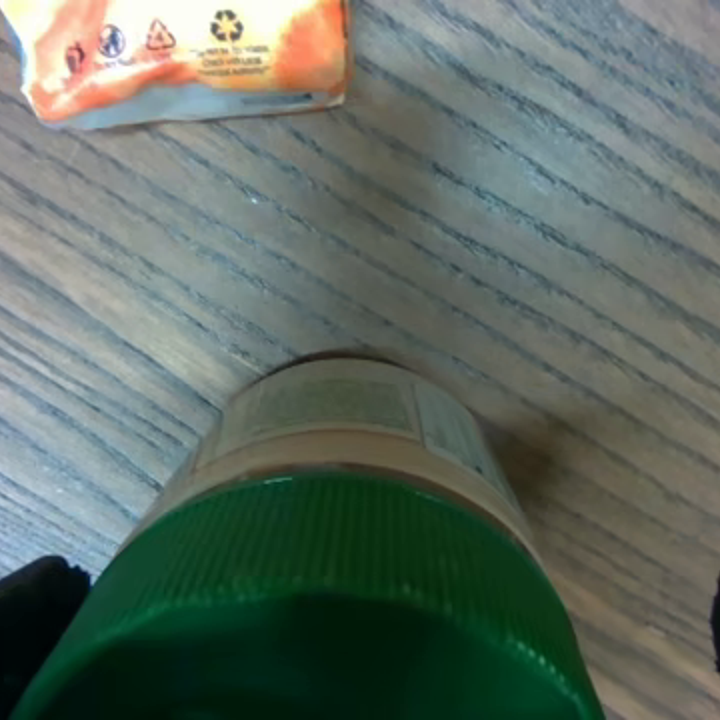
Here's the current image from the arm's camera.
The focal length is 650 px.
Going by the image alone, is the green cap seen at column 321, row 597 on the right or the left of the small orange packet?
right
To be at the green cap seen at column 321, row 597, must the small orange packet go farther from the camera or closer to it?
closer
up or down in the image to move the gripper toward the small orange packet?
up
To put the small orange packet at the green cap seen at column 321, row 597, which way in the frame must it move? Answer with up or down.
down
